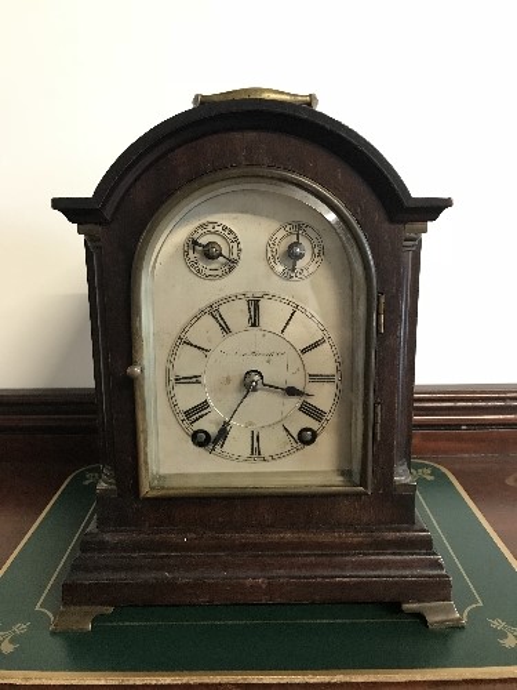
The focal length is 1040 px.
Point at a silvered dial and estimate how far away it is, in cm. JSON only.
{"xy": [254, 377], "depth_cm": 69.0}
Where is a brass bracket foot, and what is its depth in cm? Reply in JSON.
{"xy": [77, 617], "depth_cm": 68.3}
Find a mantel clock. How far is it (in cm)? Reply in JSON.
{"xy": [255, 367], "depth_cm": 69.2}
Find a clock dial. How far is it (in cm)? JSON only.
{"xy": [251, 340], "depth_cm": 68.9}
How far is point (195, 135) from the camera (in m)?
0.65
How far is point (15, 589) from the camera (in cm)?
72.5
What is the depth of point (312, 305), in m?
0.68
